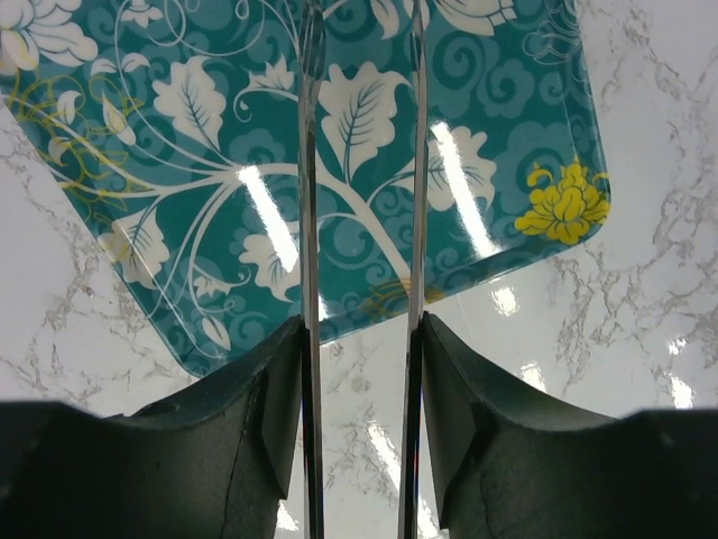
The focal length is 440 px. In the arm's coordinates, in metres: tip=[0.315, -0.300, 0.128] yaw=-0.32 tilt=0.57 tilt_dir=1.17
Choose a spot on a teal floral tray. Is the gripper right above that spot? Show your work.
Teal floral tray: at (155, 106)
Spot straight below the gripper: (353, 245)
Gap right in the image ≈ -0.100 m
Gap up in the image ≈ 0.076 m
Image right, in the arm's axes = (cos(yaw), sin(yaw)) = (cos(-0.32), sin(-0.32)) = (0.949, -0.315)
Image up, in the arm's axes = (-sin(yaw), cos(yaw)) = (0.315, 0.949)
Move = gap right × image right + gap up × image up = -0.100 × (0.949, -0.315) + 0.076 × (0.315, 0.949) = (-0.071, 0.104) m
New position = tip + move = (0.315, -0.300) + (-0.071, 0.104) = (0.244, -0.196) m
Distance to move = √((-0.071)² + 0.104²) = 0.126 m
Lined up (within 0.02 m)? 0.126 ≥ 0.02, so no
